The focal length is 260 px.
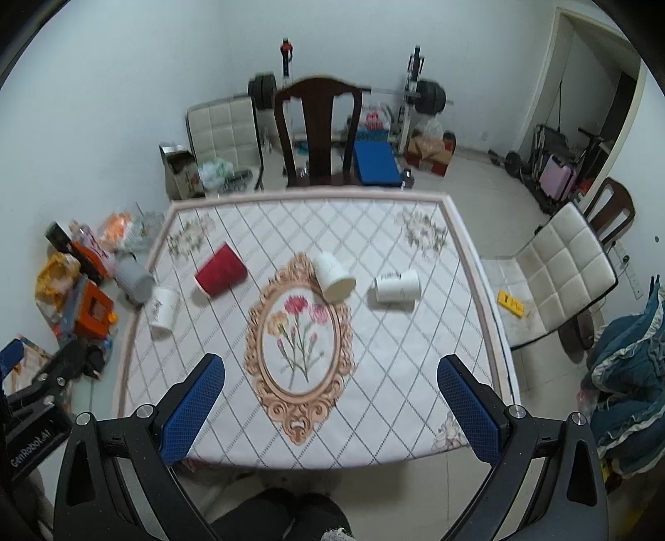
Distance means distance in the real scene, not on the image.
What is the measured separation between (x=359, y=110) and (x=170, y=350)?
120.6 cm

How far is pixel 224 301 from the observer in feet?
1.698

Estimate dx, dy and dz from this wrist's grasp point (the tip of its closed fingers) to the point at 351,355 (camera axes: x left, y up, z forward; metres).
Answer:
(-0.037, -0.099, 0.335)

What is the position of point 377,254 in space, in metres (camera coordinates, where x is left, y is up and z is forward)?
(-0.108, 0.065, 0.587)

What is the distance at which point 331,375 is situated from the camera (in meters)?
0.444

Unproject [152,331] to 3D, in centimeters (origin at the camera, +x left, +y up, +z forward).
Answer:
(40.5, -11.1, 47.2)

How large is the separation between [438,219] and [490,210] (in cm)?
155.2

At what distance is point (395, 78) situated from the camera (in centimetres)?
159.3

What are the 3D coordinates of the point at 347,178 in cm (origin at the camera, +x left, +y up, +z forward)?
(-8.6, 55.2, 128.4)

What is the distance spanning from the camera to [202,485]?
49.6cm

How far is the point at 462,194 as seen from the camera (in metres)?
1.837

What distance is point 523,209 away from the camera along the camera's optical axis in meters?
1.821

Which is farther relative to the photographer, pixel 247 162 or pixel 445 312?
pixel 247 162

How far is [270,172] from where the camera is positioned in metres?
1.877

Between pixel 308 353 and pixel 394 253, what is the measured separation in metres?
0.305

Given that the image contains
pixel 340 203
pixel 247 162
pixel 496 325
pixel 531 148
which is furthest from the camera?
pixel 531 148

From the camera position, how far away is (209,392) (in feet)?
0.310

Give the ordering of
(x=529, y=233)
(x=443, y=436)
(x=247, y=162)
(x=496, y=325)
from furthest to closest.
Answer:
(x=529, y=233) → (x=247, y=162) → (x=496, y=325) → (x=443, y=436)

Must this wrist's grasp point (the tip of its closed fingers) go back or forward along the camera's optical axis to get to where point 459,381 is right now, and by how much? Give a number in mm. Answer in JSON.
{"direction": "back", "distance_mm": 40}

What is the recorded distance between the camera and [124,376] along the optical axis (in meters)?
0.410

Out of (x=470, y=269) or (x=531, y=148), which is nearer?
(x=470, y=269)

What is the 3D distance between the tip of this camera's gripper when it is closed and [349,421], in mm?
340

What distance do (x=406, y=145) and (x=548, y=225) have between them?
5.050 ft

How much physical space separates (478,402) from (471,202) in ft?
7.086

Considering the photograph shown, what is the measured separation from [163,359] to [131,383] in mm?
108

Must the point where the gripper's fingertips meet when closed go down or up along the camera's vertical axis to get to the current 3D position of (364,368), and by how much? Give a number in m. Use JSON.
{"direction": "down", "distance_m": 0.121}

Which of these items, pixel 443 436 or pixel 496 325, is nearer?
pixel 443 436
